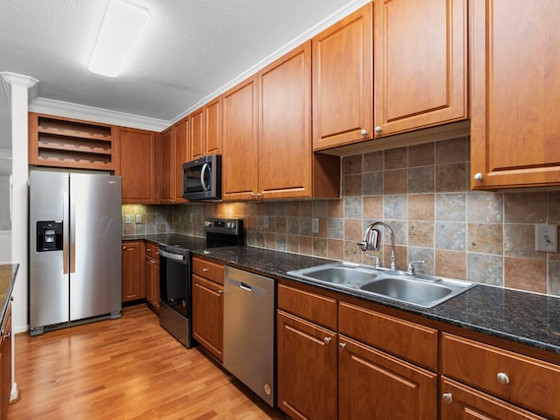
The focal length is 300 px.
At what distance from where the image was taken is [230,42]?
7.19 ft

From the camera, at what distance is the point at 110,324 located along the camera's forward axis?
3.17 metres

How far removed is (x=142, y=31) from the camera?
2.02 metres

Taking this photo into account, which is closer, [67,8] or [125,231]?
[67,8]

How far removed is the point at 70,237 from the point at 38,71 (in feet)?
5.07

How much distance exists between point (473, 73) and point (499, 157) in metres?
0.35

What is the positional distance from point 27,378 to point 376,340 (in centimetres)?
250

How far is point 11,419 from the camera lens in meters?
1.74

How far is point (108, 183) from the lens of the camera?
3.24 m

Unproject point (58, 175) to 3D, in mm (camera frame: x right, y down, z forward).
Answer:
(-2193, -341, 2954)

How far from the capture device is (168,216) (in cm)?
445

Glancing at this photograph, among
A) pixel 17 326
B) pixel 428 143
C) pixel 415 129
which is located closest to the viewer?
pixel 415 129

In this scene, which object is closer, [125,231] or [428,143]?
[428,143]

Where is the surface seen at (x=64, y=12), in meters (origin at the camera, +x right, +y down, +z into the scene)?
(-1.32, -1.21, 1.82)

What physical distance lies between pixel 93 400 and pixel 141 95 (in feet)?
9.08

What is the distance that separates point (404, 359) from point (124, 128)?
3.84 meters

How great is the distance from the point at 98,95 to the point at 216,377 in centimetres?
299

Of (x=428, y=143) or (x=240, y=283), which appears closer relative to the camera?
(x=428, y=143)

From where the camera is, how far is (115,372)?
7.39 ft

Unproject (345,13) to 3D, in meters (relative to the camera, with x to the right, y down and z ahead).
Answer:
(0.40, -1.19, 1.83)

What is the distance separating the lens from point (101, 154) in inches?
146

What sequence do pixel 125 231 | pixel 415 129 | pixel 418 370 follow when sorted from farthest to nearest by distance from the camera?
pixel 125 231
pixel 415 129
pixel 418 370

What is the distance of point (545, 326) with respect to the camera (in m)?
0.97
